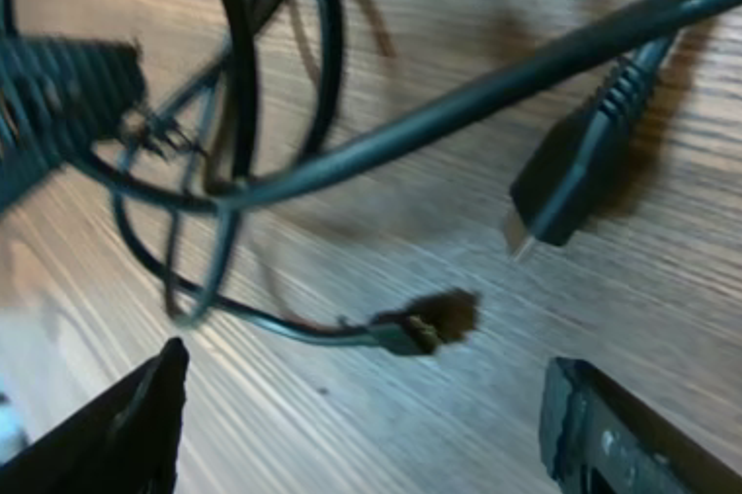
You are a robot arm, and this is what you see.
**The plug at (567, 180) relative to the end effector axis, up/down, as seen from the wrist camera? Answer in a sentence.**
In the tool frame, the up-or-down offset from the tool line to the plug at (567, 180) is 0.009 meters up.

**Should the jaws be shifted right to match up with the plug at (567, 180)? (yes/no)**
Yes.

**What is the depth gap between the gripper fingertips and the plug at (567, 180), along the approach direction only? Answer in a sentence.**
Ignoring sideways offset, the plug at (567, 180) is ahead of the fingertips along the gripper's pointing direction by 0.052 meters.

